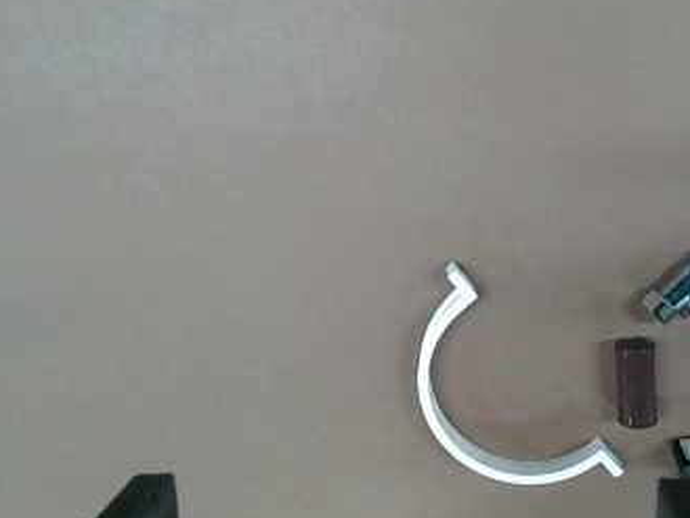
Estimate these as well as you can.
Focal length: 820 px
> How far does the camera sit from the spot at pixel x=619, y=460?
603 mm
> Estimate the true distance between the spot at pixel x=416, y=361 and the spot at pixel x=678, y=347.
196 mm
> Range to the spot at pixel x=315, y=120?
584 mm
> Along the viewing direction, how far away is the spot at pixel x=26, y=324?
649 mm
